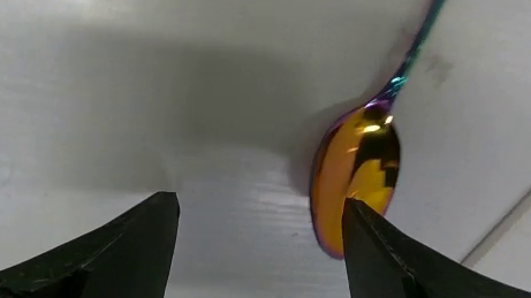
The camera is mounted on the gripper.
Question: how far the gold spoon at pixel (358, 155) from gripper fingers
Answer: About 1.5 inches.

